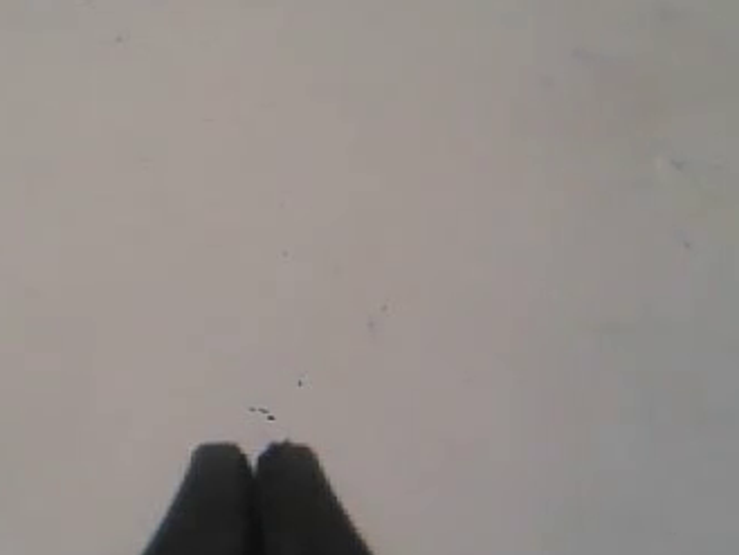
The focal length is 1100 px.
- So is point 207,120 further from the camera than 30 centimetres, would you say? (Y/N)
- Y
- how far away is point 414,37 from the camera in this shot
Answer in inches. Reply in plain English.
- From the lens, point 414,37 is about 20 inches away.
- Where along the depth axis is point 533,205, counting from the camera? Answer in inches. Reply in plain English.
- From the lens, point 533,205 is about 16 inches away.
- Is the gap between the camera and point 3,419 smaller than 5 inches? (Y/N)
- N
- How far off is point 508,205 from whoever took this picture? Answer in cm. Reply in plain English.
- From the viewpoint of this photo, point 508,205 is 40 centimetres away.
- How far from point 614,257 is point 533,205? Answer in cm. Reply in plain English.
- The estimated distance from point 614,257 to point 533,205 is 4 centimetres.
